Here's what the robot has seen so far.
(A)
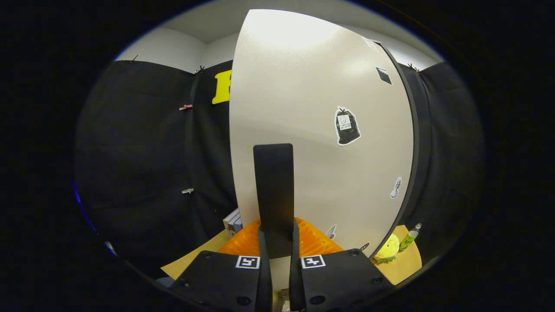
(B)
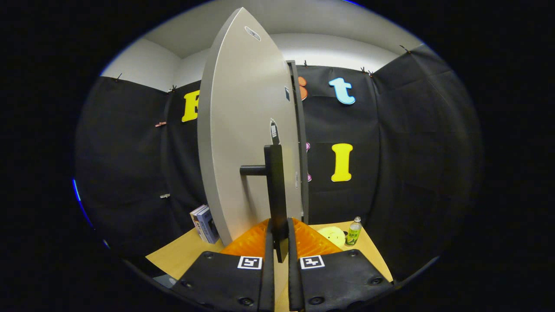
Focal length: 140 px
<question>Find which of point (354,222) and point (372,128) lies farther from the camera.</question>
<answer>Point (372,128).</answer>
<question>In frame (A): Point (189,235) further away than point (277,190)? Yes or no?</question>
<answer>yes</answer>
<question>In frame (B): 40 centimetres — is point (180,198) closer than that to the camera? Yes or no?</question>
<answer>no</answer>
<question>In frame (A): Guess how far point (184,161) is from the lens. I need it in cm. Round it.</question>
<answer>84 centimetres, roughly.</answer>
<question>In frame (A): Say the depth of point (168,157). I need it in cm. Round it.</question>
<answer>That's 71 centimetres.</answer>
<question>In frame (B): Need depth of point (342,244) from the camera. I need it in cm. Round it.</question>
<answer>It's about 53 centimetres away.</answer>
